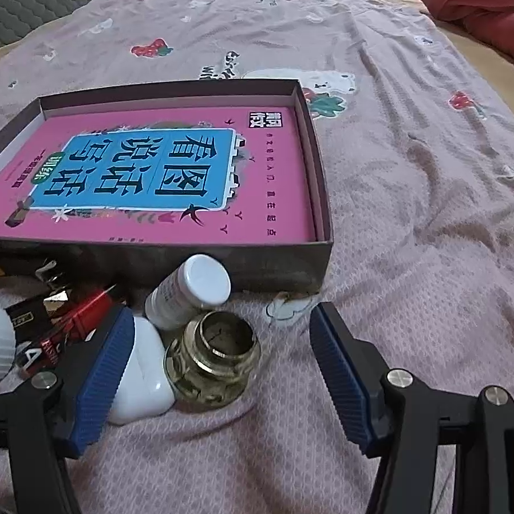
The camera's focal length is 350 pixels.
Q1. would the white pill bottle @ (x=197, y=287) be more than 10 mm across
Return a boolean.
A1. true

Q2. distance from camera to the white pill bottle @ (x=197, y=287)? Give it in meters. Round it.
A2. approximately 0.16 m

